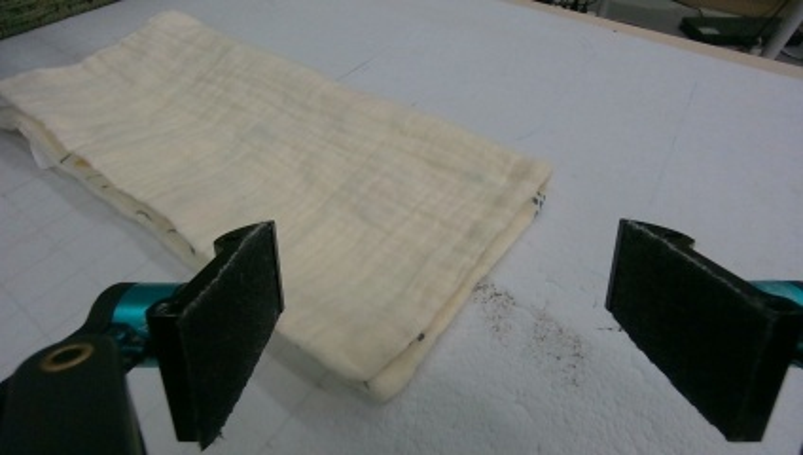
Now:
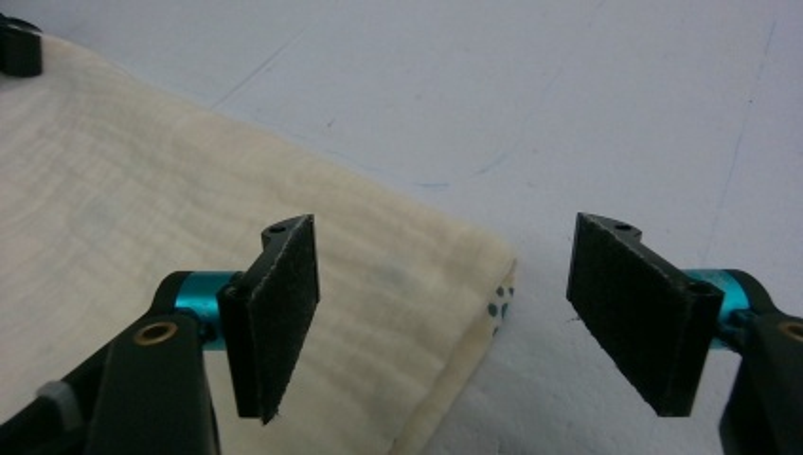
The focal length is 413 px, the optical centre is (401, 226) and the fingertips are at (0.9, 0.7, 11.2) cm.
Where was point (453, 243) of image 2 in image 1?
[513, 164]
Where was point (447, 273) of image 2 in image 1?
[510, 179]
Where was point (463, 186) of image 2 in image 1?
[508, 145]
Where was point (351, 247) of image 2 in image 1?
[451, 160]
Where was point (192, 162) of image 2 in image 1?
[336, 107]
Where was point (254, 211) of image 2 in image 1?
[384, 137]
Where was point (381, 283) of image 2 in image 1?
[470, 181]
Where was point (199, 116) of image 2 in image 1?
[337, 80]
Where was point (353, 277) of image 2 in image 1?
[451, 177]
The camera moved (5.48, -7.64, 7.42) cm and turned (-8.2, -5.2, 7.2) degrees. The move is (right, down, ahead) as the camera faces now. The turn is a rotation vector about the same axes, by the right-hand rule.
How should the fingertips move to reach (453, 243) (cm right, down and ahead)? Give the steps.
In image 1: (513, 164)
Lens distortion: small
Without the rotation = (513, 164) rotated by (8.2, 5.2, -7.2) degrees = (546, 82)
Parallax in y = 82 - 243 = -161 px
Pixels from centre = 82 - 226 = -144 px
Depth = (focal length * move down - pixels from centre * move ahead) / parallax = (413 * (-7.64) - (-144) * 7.42) / (-161) = (-3155.32 - (-1068.48)) / (-161) = -2086.84 / (-161) = 13.0 cm
Right of the camera = (x - centre x) * depth / focal length = (453 - 401) * 13.0 / 413 = 1.6 cm
Down from the camera = (y - centre y) * depth / focal length = (243 - 226) * 13.0 / 413 = 0.5 cm
From the fingertips = (right, down, depth) - fingertips = (1.6, 0.5, 13.0) - (0.9, 0.7, 11.2) = (0.7, -0.2, 1.8) cm
Would the fingertips close on that exact spot? no
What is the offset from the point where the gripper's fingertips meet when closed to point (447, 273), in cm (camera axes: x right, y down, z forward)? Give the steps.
In image 1: (510, 179)
Lens distortion: small
Without the rotation = (510, 179) rotated by (8.2, 5.2, -7.2) degrees = (544, 99)
Parallax in y = 99 - 273 = -174 px
Pixels from centre = 99 - 226 = -127 px
Depth = (focal length * move down - pixels from centre * move ahead) / parallax = (413 * (-7.64) - (-127) * 7.42) / (-174) = (-3155.32 - (-942.34)) / (-174) = -2212.98 / (-174) = 12.7 cm
Right of the camera = (x - centre x) * depth / focal length = (447 - 401) * 12.7 / 413 = 1.4 cm
Down from the camera = (y - centre y) * depth / focal length = (273 - 226) * 12.7 / 413 = 1.4 cm
From the fingertips = (right, down, depth) - fingertips = (1.4, 1.4, 12.7) - (0.9, 0.7, 11.2) = (0.5, 0.7, 1.5) cm
Would the fingertips close on that exact spot? maybe
